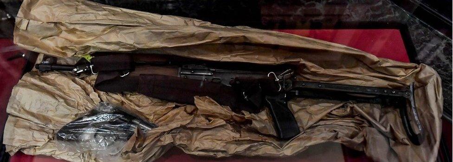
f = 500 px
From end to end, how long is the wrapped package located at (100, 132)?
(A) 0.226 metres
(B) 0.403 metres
(A)
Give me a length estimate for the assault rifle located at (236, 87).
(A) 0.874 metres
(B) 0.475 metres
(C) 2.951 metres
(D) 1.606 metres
(A)
